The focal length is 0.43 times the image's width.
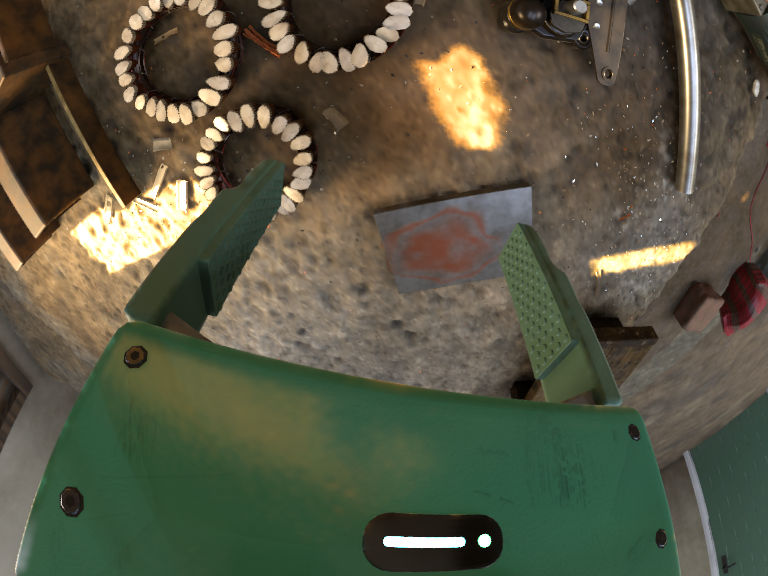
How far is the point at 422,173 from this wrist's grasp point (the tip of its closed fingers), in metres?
0.183

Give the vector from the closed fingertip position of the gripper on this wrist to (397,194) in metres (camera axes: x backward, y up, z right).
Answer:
(-0.179, 0.059, 0.006)

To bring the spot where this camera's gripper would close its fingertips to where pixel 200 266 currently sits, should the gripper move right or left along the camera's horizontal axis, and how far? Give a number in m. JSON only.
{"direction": "left", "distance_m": 0.055}

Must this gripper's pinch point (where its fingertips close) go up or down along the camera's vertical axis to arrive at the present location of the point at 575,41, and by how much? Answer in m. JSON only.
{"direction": "up", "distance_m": 0.166}

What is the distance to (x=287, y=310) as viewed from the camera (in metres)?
0.440

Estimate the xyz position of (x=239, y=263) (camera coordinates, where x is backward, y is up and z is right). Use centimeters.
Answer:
(-10.1, 0.8, -4.7)

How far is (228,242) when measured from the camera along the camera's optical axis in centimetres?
8.7

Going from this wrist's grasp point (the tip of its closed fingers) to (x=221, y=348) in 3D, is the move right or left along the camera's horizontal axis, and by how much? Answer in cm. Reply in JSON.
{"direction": "left", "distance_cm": 3.3}

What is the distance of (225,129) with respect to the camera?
9.77 inches

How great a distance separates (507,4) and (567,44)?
0.071 m

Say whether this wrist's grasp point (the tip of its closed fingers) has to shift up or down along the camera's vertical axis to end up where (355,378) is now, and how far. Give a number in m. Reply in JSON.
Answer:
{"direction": "down", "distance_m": 0.048}

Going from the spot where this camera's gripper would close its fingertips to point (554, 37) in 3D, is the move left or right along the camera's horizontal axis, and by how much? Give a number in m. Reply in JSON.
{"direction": "right", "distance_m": 0.128}

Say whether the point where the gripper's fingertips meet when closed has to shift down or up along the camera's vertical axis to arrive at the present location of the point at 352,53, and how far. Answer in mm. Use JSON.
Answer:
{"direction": "up", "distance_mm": 143}

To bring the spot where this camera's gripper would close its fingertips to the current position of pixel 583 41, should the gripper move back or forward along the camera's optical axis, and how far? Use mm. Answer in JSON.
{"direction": "forward", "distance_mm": 44}

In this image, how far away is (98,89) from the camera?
232 mm

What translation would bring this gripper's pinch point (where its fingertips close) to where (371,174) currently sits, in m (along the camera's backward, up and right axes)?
(-0.166, 0.076, -0.019)

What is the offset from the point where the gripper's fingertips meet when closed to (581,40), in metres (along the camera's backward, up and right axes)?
(-0.047, 0.173, 0.158)

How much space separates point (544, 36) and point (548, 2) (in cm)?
3.0

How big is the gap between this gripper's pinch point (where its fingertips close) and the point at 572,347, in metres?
0.089

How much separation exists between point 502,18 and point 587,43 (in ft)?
0.247
